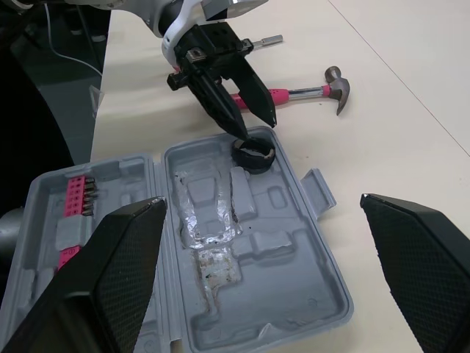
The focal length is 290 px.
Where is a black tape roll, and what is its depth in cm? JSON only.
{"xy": [253, 163], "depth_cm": 28.5}
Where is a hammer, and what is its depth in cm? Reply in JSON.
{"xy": [336, 90], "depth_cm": 36.4}
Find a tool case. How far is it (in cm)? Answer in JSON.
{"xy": [248, 279], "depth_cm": 22.8}
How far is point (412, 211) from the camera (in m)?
0.07
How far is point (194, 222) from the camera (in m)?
0.26
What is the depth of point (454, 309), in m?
0.06
